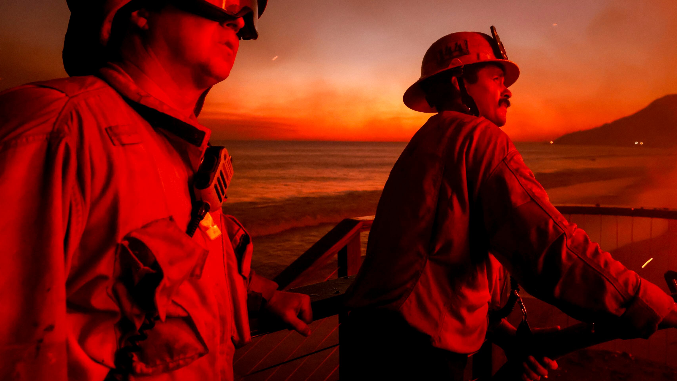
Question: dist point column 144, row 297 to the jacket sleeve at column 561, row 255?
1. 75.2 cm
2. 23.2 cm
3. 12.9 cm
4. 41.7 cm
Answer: 1

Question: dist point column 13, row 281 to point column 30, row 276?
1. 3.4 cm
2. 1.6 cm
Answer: 2

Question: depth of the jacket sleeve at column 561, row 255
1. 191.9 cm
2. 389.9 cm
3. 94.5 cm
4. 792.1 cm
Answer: 3

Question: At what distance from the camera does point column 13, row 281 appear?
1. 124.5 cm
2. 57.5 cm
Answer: 2

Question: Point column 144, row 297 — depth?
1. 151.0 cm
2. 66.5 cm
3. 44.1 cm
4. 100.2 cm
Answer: 2

